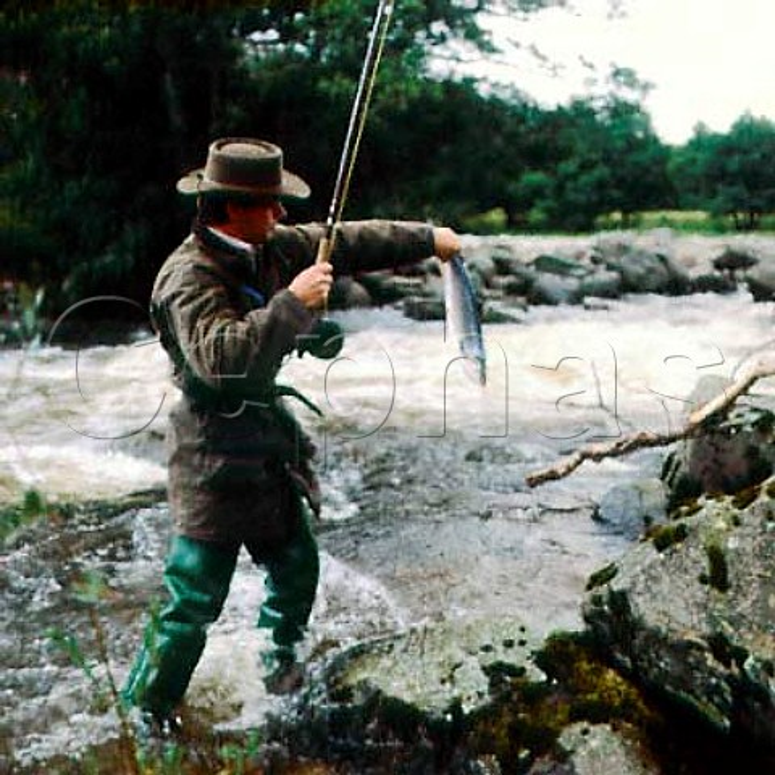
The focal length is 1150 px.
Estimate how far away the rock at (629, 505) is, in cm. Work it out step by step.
Endpoints: (593, 510), (666, 509)
Actual size ≈ 34.2 cm
Size in the image = sqrt((666 - 593)^2 + (510 - 509)^2) = 73 px
Distance = focal length * actual size / size in the image = 1150 * 34.2 / 73 = 538.8 cm
